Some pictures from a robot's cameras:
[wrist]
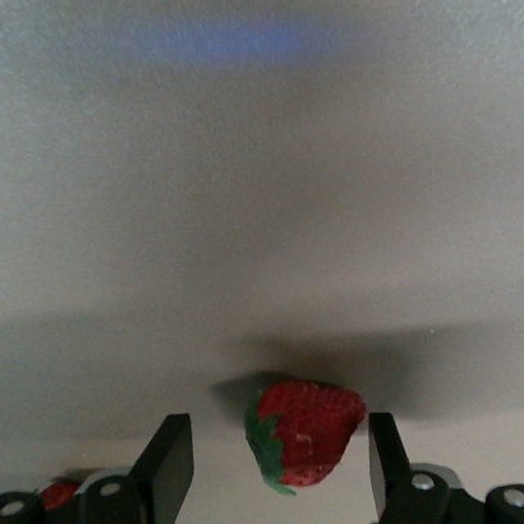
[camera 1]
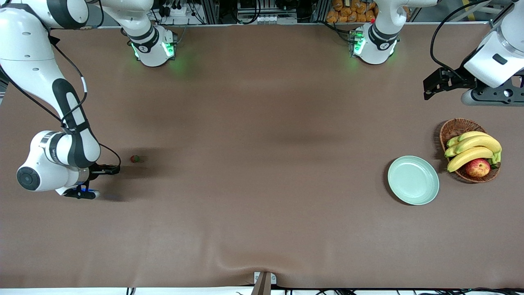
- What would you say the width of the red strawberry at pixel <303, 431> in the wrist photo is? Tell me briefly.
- Approximately 3.2 centimetres.
